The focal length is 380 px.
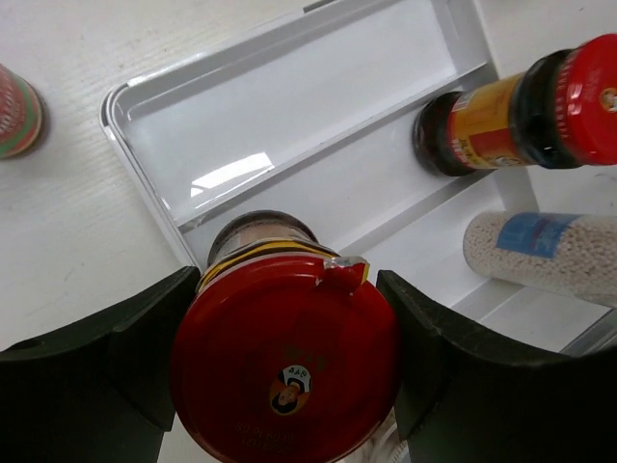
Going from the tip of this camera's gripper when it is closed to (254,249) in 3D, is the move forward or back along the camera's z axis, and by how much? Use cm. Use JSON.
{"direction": "back", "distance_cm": 3.0}

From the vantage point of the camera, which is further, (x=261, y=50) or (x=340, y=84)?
(x=340, y=84)

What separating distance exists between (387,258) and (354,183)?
0.225 feet

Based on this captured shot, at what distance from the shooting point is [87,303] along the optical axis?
0.25 meters

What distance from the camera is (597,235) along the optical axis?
234mm

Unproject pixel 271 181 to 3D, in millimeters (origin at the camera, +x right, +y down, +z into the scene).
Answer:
(-22, -39, 275)

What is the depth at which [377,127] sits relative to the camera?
29.9 centimetres

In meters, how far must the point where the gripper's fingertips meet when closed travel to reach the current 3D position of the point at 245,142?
0.15

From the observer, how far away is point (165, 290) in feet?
0.39

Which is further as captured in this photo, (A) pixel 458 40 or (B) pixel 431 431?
(A) pixel 458 40

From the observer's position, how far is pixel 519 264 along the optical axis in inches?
11.11

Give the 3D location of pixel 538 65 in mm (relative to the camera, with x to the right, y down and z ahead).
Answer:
(131, -94, 207)

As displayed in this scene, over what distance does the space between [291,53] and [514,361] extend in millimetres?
263

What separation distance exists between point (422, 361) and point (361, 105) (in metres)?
0.24

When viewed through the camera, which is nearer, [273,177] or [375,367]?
[375,367]

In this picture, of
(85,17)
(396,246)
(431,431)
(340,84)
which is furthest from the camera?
(396,246)

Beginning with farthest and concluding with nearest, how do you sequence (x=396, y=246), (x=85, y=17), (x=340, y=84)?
(x=396, y=246) > (x=340, y=84) > (x=85, y=17)

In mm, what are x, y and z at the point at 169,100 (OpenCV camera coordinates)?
(-86, -88, 247)

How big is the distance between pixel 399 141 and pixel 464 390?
264 mm

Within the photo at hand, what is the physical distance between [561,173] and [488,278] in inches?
5.18

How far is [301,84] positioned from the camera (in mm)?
276

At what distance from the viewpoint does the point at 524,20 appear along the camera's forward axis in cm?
33.9

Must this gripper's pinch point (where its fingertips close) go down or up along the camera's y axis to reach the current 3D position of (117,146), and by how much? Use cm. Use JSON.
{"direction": "up", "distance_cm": 6.7}

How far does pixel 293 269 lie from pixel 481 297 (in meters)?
0.30

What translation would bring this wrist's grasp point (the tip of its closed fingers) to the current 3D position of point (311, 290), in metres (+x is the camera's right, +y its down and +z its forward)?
(0.008, -0.002, -0.051)

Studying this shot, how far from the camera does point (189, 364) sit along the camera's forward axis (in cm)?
9.7

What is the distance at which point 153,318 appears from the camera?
0.11 m
